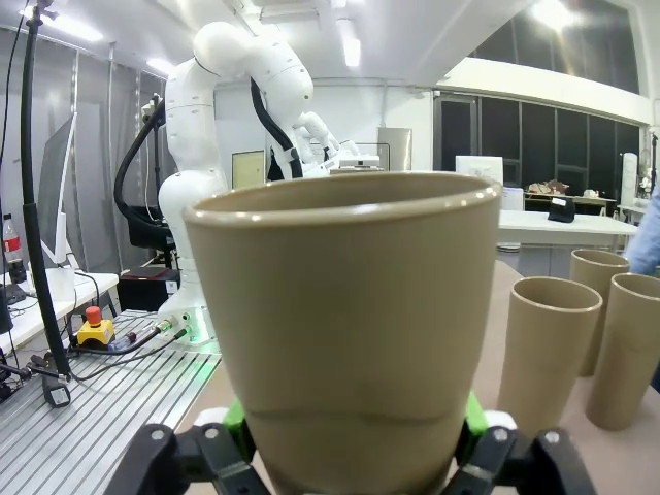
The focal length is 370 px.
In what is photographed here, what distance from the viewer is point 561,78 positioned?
490.2cm

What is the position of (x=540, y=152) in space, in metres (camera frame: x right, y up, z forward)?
(3.490, 1.764, 5.298)

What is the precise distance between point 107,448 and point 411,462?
596 millimetres

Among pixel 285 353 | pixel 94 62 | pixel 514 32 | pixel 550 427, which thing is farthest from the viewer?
pixel 514 32

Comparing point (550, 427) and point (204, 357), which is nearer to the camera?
point (550, 427)

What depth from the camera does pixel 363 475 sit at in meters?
0.077

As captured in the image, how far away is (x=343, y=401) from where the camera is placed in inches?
2.68

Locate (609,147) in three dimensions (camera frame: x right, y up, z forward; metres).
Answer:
(5.039, 1.991, 5.123)

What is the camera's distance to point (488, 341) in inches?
20.62

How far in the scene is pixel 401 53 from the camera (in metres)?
3.983

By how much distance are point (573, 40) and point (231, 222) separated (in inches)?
282.57

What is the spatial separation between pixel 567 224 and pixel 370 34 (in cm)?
294.1

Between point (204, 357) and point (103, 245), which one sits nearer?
point (204, 357)

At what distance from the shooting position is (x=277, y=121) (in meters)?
0.743

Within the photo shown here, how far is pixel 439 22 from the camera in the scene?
9.805 ft

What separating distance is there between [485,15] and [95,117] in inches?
151.96

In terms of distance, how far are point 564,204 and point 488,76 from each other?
4.480m

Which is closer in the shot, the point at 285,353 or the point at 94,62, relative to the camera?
the point at 285,353

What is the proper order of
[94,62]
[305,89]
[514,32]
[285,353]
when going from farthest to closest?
[514,32], [94,62], [305,89], [285,353]

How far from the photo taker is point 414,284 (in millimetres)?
59

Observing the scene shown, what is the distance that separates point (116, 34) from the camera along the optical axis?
2683mm

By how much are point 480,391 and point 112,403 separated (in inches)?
24.58

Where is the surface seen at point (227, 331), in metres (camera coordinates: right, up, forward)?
(-0.021, -0.015, 0.071)
